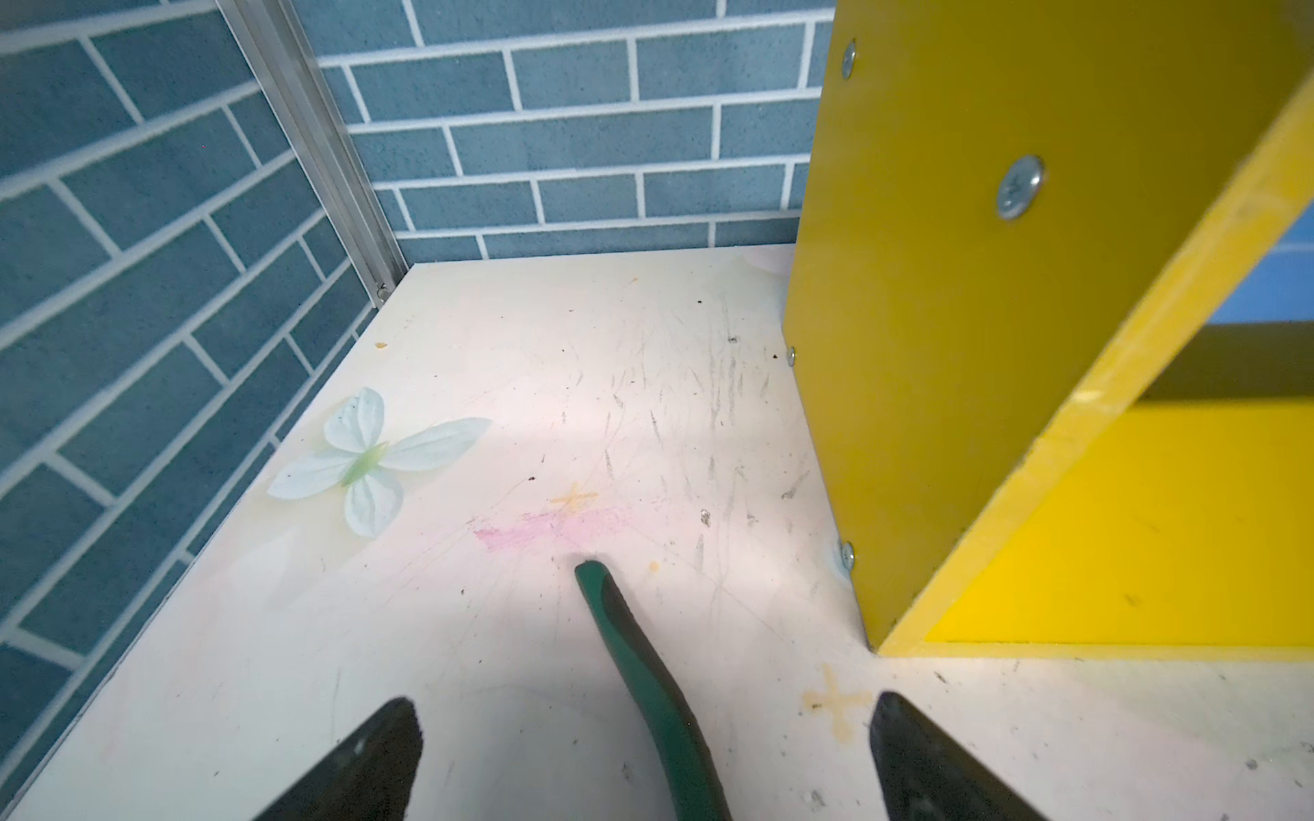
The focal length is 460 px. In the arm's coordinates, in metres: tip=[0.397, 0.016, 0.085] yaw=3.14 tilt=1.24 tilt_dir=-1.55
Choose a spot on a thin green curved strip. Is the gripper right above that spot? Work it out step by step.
Thin green curved strip: pixel (640, 676)
Spot straight below the gripper: (649, 795)
Offset right in the image ≈ -0.002 m
Offset up in the image ≈ 0.029 m
Image right, in the arm's axes = (cos(yaw), sin(yaw)) = (cos(3.14), sin(3.14)) = (-1.000, 0.002)
Image up, in the arm's axes = (-sin(yaw), cos(yaw)) = (-0.002, -1.000)
Move = offset right × image right + offset up × image up = -0.002 × (-1.000, 0.002) + 0.029 × (-0.002, -1.000) = (0.002, -0.029) m
Target = tip + move = (0.397, 0.016) + (0.002, -0.029) = (0.399, -0.013) m
Length of the move = √(0.002² + (-0.029)²) = 0.029 m
Lined up (within 0.02 m)? 0.029 ≥ 0.02, so no
